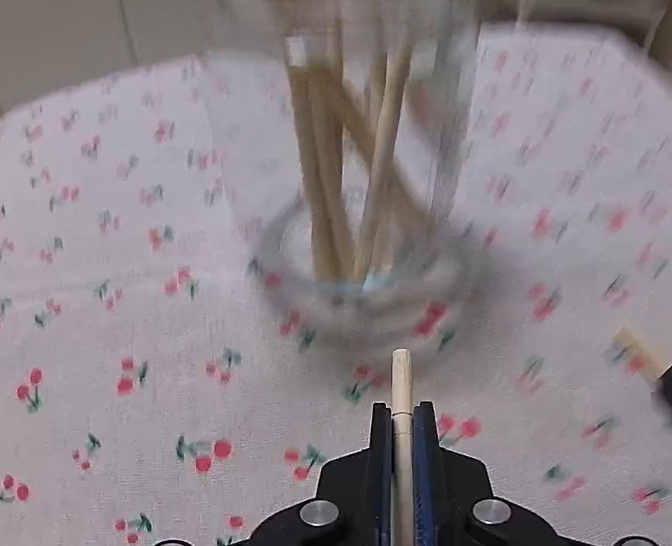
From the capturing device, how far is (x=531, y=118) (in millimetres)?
253

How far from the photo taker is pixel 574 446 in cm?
13.7

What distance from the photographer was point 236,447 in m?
0.14

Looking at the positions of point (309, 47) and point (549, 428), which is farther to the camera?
point (549, 428)

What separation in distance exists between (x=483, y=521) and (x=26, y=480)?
0.500 feet

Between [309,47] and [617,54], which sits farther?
[617,54]

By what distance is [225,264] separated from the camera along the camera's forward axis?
0.630ft

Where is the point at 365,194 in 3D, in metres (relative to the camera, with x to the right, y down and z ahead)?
(0.008, -0.023, 0.138)

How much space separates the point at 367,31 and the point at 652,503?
168 millimetres

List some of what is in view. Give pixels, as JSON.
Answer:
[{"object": "wooden chopstick", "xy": [402, 383]}]

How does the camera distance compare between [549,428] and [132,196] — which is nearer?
[549,428]

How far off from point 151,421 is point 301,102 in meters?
0.11

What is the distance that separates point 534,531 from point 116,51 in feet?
3.43

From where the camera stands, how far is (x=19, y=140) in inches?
10.31

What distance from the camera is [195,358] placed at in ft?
0.54

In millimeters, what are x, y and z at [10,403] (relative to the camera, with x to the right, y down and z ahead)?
(-130, 48, 151)

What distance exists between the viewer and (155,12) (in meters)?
0.79

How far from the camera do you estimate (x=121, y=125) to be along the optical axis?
261mm
